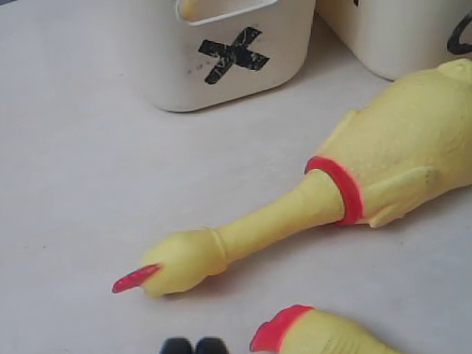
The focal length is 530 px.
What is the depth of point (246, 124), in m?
0.451
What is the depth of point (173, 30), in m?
0.382
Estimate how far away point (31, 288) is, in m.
0.388
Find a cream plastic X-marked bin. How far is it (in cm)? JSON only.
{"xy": [238, 48], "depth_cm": 41.1}
